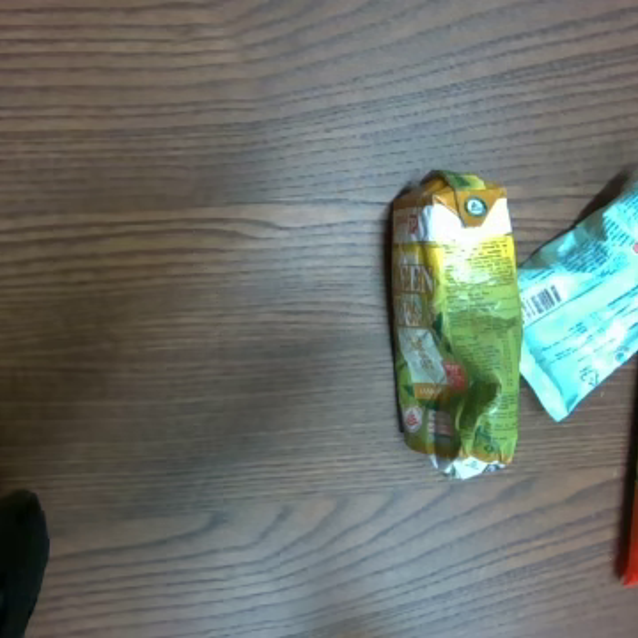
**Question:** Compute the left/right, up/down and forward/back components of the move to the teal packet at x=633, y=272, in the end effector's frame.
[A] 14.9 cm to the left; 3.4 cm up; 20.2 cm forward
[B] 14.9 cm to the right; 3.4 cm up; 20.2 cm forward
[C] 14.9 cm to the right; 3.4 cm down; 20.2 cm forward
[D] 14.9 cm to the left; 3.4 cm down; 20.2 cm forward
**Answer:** C

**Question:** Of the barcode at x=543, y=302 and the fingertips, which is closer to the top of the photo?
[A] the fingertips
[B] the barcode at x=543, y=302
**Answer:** B

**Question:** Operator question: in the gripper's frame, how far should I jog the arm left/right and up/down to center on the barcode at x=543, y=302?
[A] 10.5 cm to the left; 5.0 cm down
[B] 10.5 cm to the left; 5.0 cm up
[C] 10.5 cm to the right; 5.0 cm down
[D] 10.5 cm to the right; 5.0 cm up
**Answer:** C

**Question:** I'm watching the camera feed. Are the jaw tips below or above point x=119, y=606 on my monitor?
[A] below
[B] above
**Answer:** B

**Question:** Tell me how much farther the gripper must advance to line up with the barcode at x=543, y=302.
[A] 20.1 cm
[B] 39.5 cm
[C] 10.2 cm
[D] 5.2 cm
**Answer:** A

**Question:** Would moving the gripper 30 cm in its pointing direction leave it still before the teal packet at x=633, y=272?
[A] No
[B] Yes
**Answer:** A

